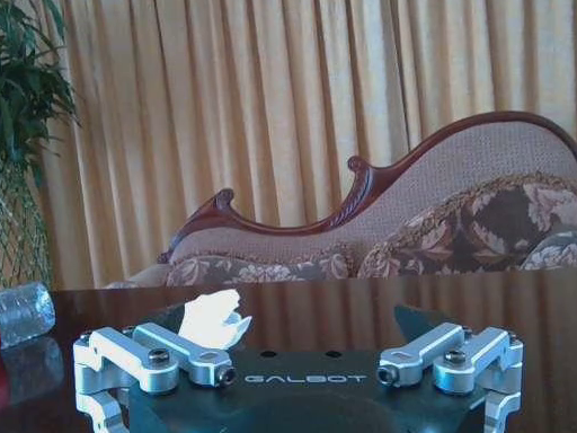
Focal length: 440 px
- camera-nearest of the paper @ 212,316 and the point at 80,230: the paper @ 212,316
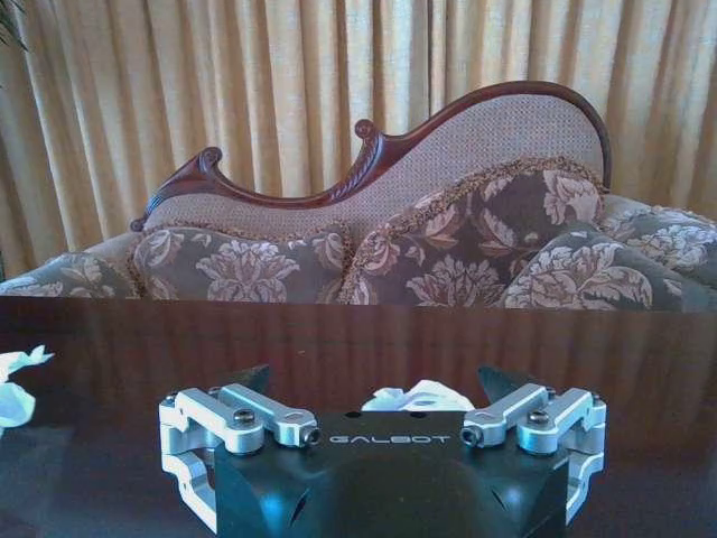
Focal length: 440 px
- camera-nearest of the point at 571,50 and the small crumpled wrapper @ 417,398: the small crumpled wrapper @ 417,398
